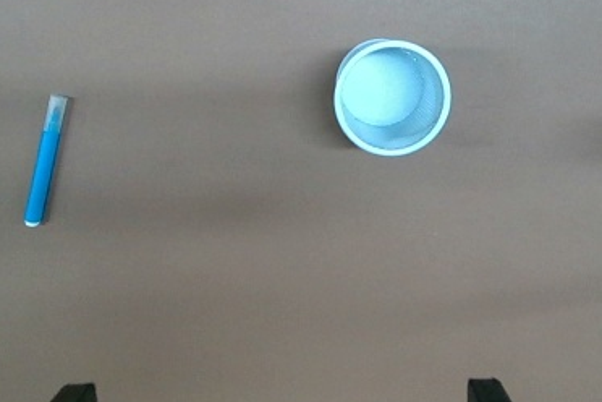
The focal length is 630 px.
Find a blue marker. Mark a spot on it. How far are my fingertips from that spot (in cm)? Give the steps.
Where the fingertips would meet: pixel (284, 391), depth ~ 16.4 cm
Blue marker: pixel (57, 102), depth ~ 58.1 cm
Forward = object depth - fingertip depth = 58.1 - 16.4 = 41.7 cm
Right of the fingertips ~ -23.9 cm
Down from the fingertips ~ -11.6 cm
Straight-line distance = sqrt(forward**2 + right**2 + down**2) = sqrt(41.7**2 + (-23.9)**2 + (-11.6)**2) = 49.4 cm
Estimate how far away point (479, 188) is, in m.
0.595
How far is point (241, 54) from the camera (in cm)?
57.2
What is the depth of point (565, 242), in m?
0.606
